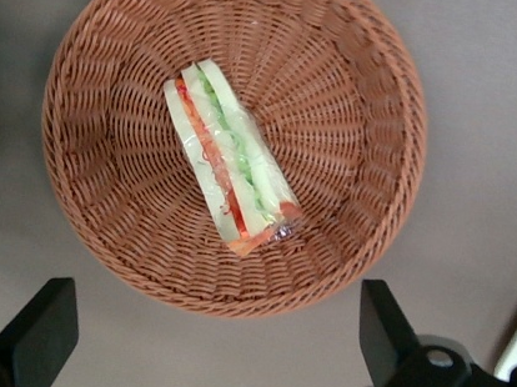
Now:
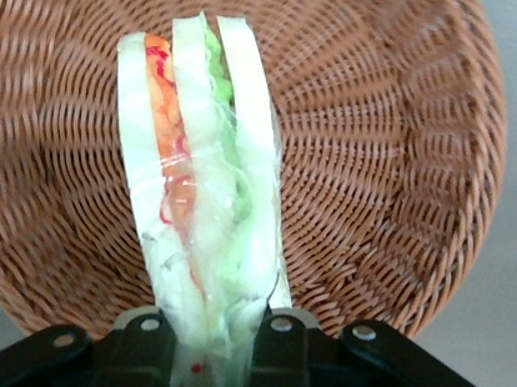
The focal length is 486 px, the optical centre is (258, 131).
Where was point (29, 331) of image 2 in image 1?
[81, 236]
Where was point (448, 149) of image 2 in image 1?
[383, 182]
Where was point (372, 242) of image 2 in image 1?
[320, 228]
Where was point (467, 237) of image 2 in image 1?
[378, 241]
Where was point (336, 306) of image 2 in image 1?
[285, 264]
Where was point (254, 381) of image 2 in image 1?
on the gripper
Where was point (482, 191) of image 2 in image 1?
[394, 215]
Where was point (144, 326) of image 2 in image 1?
on the gripper
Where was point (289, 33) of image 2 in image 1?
[297, 77]
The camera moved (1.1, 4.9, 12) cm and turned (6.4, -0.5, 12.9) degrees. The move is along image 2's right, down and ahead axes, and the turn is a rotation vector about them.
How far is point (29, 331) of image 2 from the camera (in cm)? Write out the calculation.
In image 1: (81, 236)
Lens distortion: small
With the camera's turn undone = (81, 236) rotated by (-6.4, 0.5, -12.9) degrees = (115, 332)
Disparity in x = 115 − 29 = 86 px
Pixels from centre = 115 − 258 = -143 px
Depth = (focal length × move right − pixels from centre × move ahead) ÷ disparity = (486 × 1.1 − (-143) × 12) ÷ 86 = (534.6 − (-1716)) ÷ 86 = 2250.6 ÷ 86 = 26.2 cm
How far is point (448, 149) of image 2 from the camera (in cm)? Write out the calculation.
In image 1: (383, 182)
Lens distortion: small
With the camera's turn undone = (383, 182) rotated by (-6.4, 0.5, -12.9) degrees = (404, 207)
Disparity in y = 207 − 149 = 58 px
Pixels from centre = 207 − 131 = 76 px
Depth = (focal length × move down − pixels from centre × move ahead) ÷ disparity = (486 × 4.9 − 76 × 12) ÷ 58 = (2381.4 − 912) ÷ 58 = 1469.4 ÷ 58 = 25.3 cm
